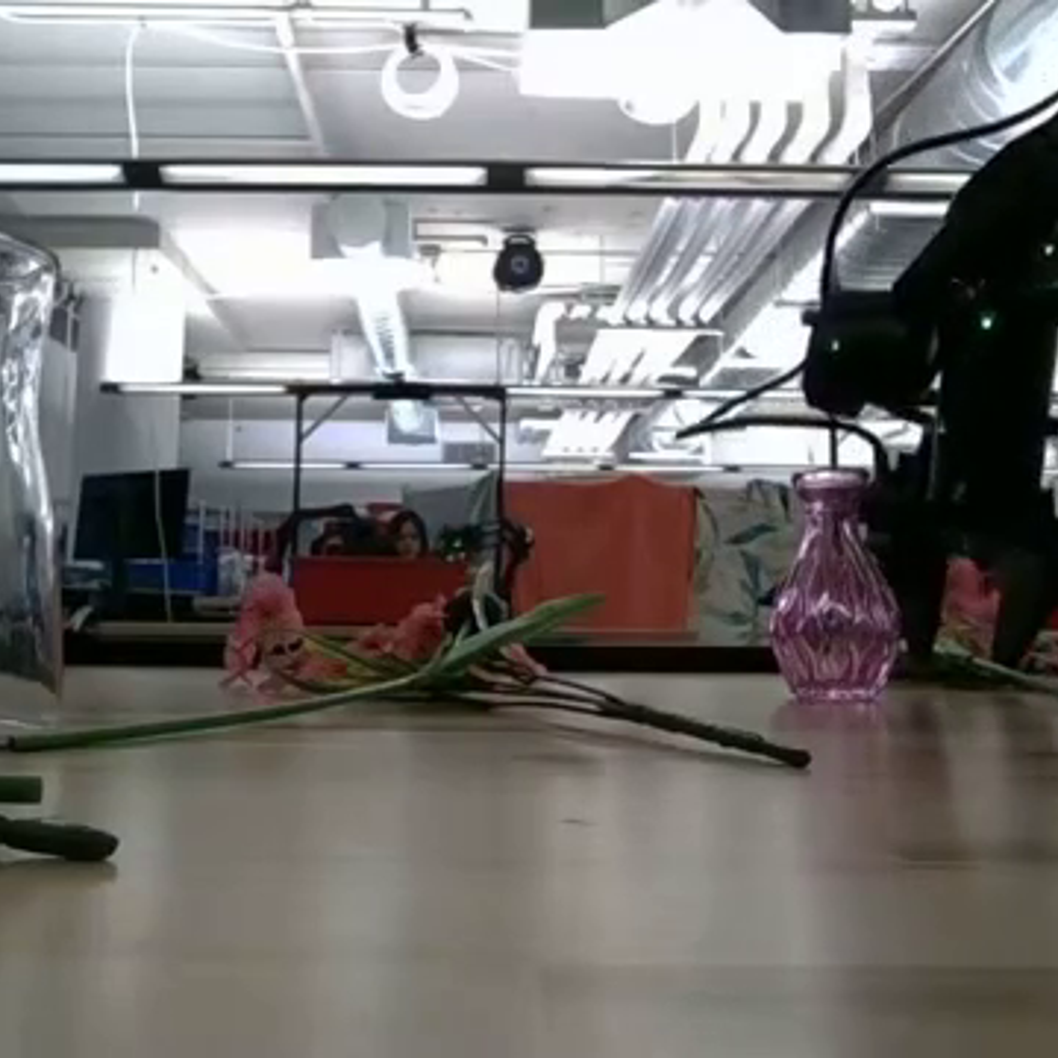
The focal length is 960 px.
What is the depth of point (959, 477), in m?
0.520
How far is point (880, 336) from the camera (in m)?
0.558
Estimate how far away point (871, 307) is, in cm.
58.2
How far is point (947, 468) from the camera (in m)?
0.527
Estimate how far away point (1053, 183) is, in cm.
49.9
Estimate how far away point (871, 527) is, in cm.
50.7
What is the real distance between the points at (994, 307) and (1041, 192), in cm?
6.1
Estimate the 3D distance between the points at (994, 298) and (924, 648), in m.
0.194
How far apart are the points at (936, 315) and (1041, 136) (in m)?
0.102
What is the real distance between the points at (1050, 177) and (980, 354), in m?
0.095
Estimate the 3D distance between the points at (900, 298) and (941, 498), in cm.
12.7
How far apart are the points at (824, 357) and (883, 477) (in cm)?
8.1
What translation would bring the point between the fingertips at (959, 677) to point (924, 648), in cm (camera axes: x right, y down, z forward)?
-2.5, -1.8, -1.1
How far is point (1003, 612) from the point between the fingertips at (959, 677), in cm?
4.7
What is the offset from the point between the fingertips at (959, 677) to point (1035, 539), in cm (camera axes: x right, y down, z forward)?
4.1, -7.7, -0.4
